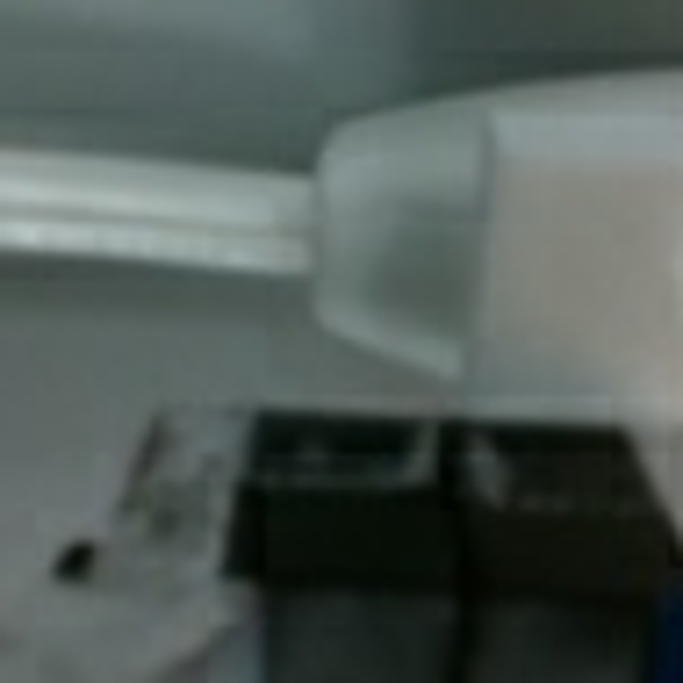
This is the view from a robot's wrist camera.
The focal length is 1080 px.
In this image, is the spot at pixel (312, 168) over 0.037 m away from the camera?
(A) Yes (B) No
Answer:
A
Tell me how far into the scene the spot at pixel (478, 25) sits, measured from the camera.
(A) 0.248 m (B) 0.075 m (C) 0.137 m (D) 0.041 m
Answer:
B
Estimate the camera's range to the spot at pixel (478, 10).
(A) 0.075 m (B) 0.315 m (C) 0.154 m
Answer:
A
What's the distance to the spot at pixel (262, 341) from the camera position?
(A) 0.048 m (B) 0.089 m
Answer:
B
